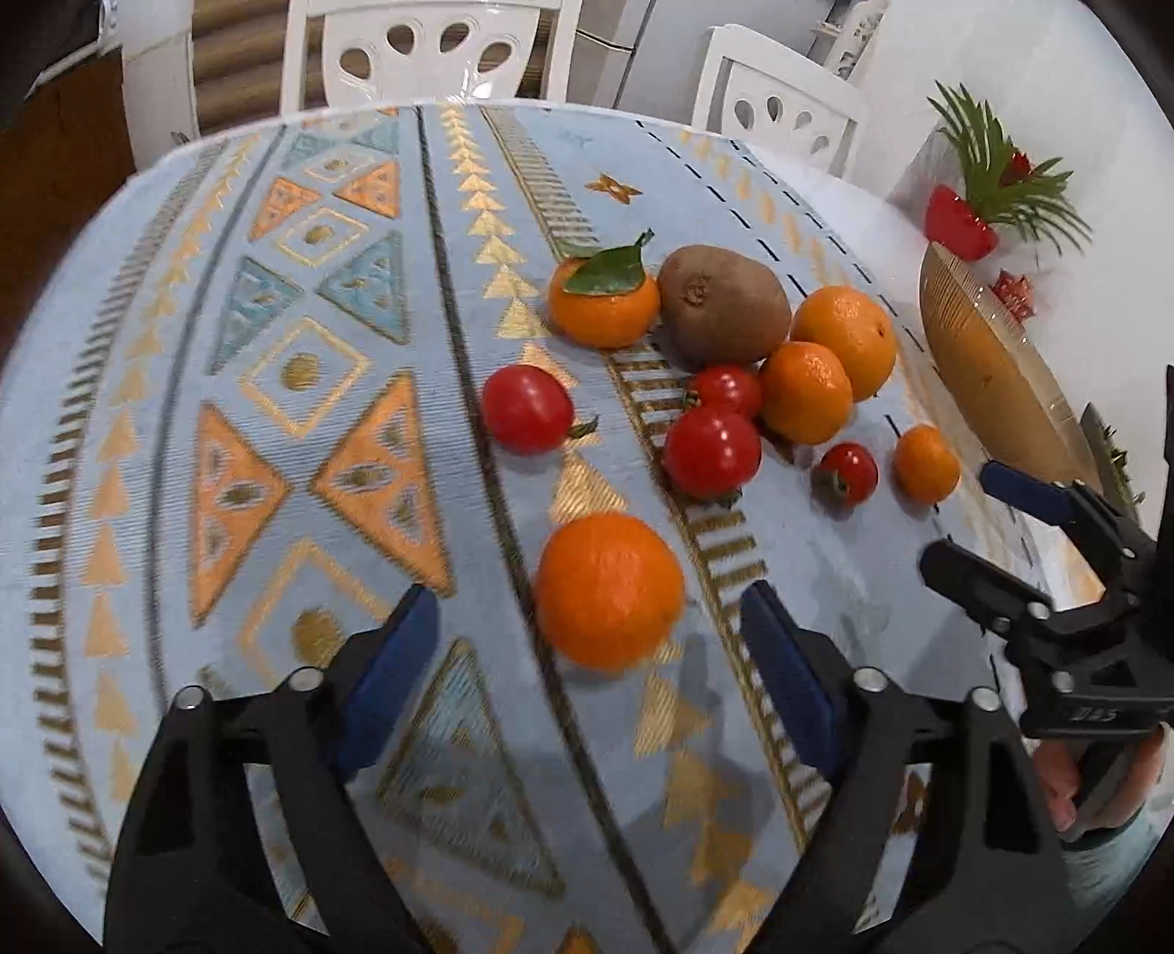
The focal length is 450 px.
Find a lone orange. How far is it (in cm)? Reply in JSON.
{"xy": [610, 588], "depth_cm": 10.1}
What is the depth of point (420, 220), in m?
0.209
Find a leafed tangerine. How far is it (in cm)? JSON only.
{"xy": [604, 303], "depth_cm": 16.4}
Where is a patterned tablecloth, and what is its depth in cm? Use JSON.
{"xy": [309, 382], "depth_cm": 14.8}
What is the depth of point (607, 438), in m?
0.169
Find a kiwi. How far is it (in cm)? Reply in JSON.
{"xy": [723, 305], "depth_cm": 16.4}
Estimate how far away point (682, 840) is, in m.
0.104
